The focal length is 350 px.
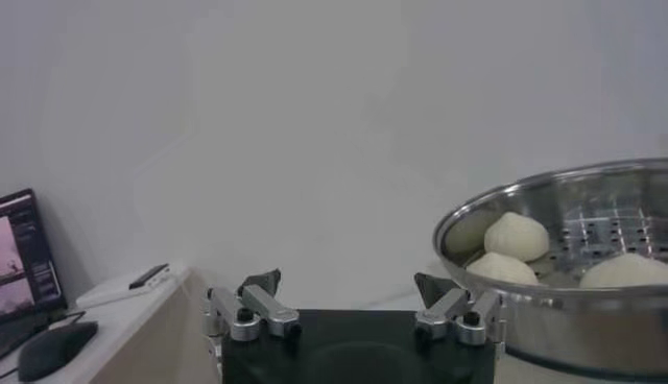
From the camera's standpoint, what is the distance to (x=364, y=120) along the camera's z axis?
0.641m

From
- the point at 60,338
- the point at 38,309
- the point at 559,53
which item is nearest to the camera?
the point at 60,338

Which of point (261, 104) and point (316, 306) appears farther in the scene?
point (316, 306)

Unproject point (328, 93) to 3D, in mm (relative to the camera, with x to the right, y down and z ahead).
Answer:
(-11, -192, 635)

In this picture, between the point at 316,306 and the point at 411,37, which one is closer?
the point at 411,37

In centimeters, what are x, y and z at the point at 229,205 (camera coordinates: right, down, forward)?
(-20.6, 1.4, 67.7)

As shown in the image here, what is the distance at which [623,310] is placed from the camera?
8.86 inches

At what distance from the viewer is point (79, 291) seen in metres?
0.718

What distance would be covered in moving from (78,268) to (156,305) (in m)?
0.275

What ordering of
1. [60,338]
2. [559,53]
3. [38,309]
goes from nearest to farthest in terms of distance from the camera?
[60,338] → [559,53] → [38,309]

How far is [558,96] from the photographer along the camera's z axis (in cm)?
62.4

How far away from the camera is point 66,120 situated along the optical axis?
659mm

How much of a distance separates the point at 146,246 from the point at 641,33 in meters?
1.002

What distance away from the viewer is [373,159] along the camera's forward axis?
65.4 cm

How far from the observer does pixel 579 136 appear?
2.090ft

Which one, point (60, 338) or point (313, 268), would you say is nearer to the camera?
point (60, 338)

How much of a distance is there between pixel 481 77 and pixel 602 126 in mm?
246

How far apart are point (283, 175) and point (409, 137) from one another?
0.820 feet

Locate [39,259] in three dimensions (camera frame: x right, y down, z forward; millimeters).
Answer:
(-581, 121, 672)

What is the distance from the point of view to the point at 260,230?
683 millimetres

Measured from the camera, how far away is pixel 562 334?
9.93 inches

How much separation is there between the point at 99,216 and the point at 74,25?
36.0 centimetres

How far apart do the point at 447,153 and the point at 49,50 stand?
0.769 metres
